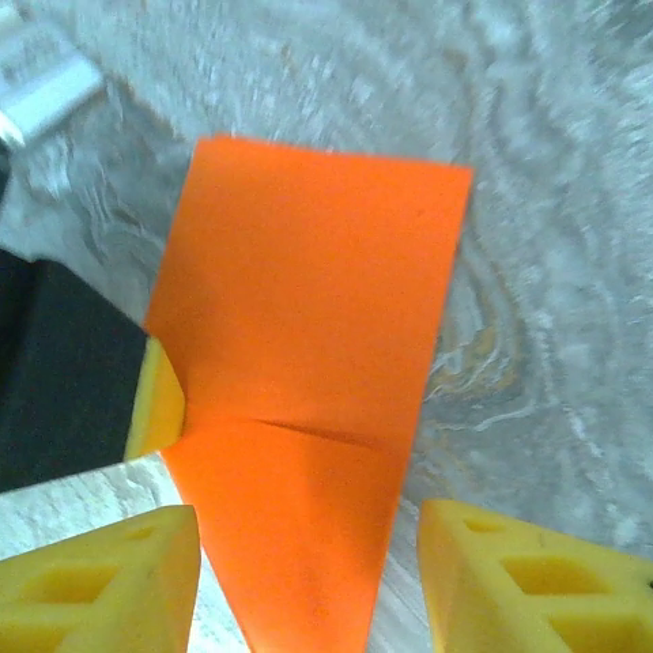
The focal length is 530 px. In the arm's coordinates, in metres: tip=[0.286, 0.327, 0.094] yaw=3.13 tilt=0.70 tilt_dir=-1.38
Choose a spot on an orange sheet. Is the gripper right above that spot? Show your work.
Orange sheet: pixel (294, 313)
Spot straight below the gripper: (349, 496)
Offset right in the picture ≈ -0.017 m
Offset up in the picture ≈ 0.060 m
Picture right, in the arm's axes = (cos(yaw), sin(yaw)) = (cos(3.13), sin(3.13)) = (-1.000, 0.012)
Picture up, in the arm's axes = (-sin(yaw), cos(yaw)) = (-0.012, -1.000)
Move = offset right * picture right + offset up * picture up = -0.017 * (-1.000, 0.012) + 0.060 * (-0.012, -1.000) = (0.016, -0.060) m
Goal = tip + move = (0.286, 0.327) + (0.016, -0.060) = (0.302, 0.267) m
Length of the move = sqrt(0.016^2 + (-0.060)^2) = 0.062 m
Lined up (within 0.02 m)? 0.062 >= 0.02, so no
